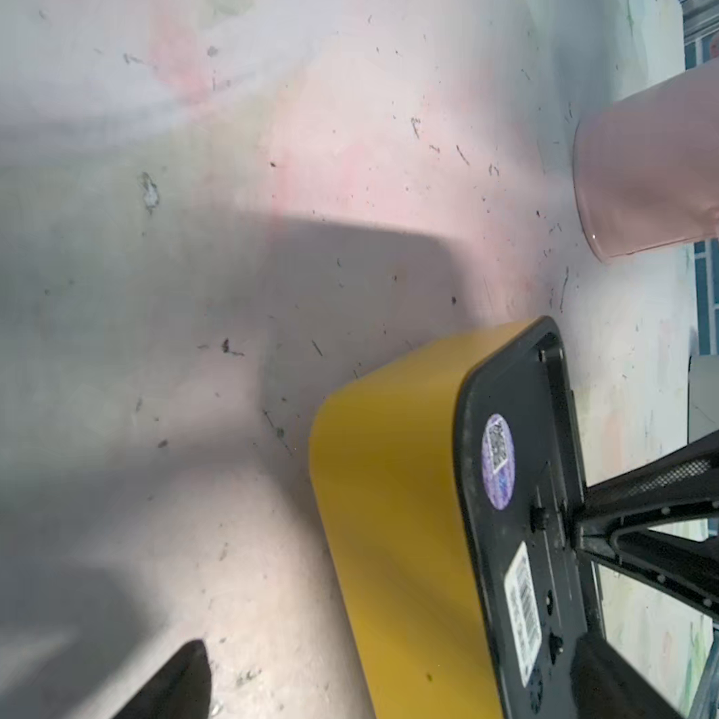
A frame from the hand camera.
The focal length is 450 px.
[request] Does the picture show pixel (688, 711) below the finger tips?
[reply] Yes.
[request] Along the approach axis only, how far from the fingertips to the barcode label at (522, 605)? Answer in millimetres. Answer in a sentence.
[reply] The forward offset of the barcode label at (522, 605) from the gripper's fingertips along the gripper's axis is 10 mm.
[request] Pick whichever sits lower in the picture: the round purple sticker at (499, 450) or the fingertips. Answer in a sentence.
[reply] The fingertips are lower in the picture.
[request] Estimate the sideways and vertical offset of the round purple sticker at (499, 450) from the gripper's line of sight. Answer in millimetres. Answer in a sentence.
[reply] To center the round purple sticker at (499, 450) on the tool axis, the gripper moves 24 mm to the right and 27 mm up.
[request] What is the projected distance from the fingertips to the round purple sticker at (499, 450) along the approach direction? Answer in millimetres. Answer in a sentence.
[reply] Along the gripper's pointing direction, the round purple sticker at (499, 450) lies ahead of the fingertips by 24 mm.
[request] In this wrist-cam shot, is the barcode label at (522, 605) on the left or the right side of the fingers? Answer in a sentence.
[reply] To bring the tool in line with the barcode label at (522, 605), nudge it right.
